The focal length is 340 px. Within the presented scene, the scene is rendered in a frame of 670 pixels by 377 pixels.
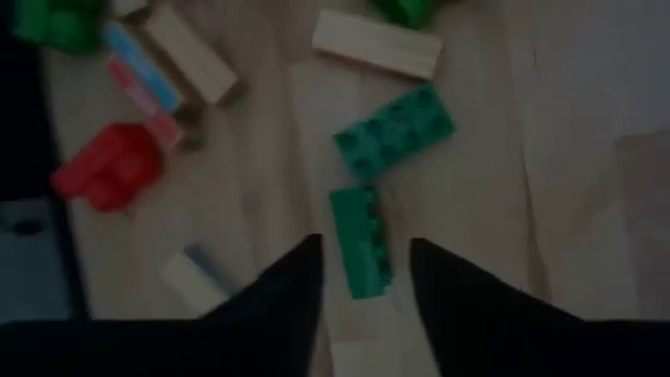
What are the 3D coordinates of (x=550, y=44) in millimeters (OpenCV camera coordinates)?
(124, -84, 193)

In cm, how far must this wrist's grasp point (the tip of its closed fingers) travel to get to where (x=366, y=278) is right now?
9.7

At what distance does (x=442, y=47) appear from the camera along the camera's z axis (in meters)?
0.20

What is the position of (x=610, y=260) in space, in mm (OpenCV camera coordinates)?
(161, 41, 195)

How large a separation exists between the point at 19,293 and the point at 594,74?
1.489 feet

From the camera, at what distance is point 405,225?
21.8cm

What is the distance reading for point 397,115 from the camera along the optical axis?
194 millimetres

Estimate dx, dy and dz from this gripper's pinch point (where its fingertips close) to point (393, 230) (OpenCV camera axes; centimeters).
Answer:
(2.6, 0.8, 11.0)

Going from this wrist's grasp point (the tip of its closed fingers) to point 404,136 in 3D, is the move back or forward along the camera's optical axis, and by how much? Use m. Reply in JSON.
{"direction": "forward", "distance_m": 0.085}

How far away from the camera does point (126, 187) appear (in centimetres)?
24.0

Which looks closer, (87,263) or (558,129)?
(558,129)

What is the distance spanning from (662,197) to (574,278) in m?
0.06

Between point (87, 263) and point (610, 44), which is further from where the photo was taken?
point (87, 263)

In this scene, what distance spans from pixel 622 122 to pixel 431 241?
126 millimetres

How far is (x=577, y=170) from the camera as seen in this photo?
7.69 inches

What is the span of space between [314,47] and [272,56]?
0.101 ft

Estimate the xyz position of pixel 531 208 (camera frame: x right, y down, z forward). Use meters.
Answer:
(0.117, 0.011, 0.202)

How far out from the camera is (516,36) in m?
0.20

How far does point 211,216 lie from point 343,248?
0.10 meters

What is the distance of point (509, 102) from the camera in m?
0.20

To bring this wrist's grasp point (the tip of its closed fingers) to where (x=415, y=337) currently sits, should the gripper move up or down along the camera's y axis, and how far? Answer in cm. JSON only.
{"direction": "down", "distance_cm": 7.8}

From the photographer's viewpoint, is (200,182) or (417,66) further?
(200,182)

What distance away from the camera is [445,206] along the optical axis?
21.2 cm

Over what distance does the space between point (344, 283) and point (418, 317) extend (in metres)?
0.05

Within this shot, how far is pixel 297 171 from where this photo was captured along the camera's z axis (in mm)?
229
